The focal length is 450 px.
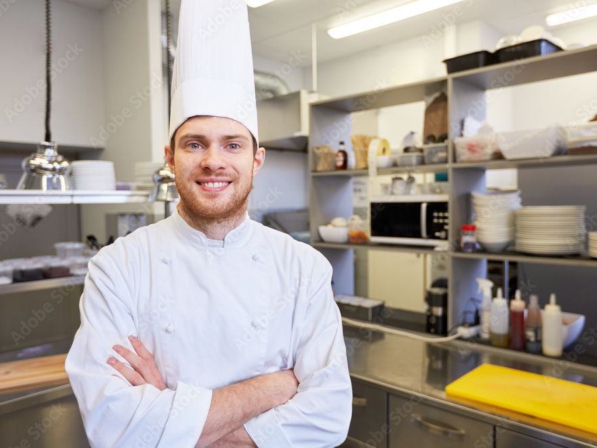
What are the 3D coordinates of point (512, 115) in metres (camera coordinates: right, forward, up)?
(2.19, 4.62, 1.11)

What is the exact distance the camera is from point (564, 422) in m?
1.40

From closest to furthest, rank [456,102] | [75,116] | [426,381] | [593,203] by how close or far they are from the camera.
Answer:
[426,381] → [456,102] → [593,203] → [75,116]

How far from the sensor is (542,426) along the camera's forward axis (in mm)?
1419

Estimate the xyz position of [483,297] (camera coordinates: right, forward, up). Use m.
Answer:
(0.89, 2.19, -0.36)

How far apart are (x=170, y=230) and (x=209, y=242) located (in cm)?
13

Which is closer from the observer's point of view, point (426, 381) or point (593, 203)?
point (426, 381)

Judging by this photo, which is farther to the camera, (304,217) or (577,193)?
(304,217)

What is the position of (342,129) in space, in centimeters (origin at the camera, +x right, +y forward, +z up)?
(28, 293, 61)

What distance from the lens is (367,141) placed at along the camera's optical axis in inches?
101

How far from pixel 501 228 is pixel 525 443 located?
3.01ft

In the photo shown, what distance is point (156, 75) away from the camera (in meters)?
3.42

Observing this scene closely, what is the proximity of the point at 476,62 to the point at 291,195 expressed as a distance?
2117 millimetres

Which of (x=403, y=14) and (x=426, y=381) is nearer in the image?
(x=426, y=381)

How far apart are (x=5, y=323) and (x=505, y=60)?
353cm

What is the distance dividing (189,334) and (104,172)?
1.07m

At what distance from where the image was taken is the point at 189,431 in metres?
1.02

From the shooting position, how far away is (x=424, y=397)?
1675 millimetres

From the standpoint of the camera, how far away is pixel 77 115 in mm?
3736

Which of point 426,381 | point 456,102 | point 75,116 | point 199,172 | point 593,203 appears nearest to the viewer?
point 199,172

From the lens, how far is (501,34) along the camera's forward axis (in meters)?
4.48

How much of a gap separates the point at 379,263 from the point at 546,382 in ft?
10.5

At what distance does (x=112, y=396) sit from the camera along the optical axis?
101 cm
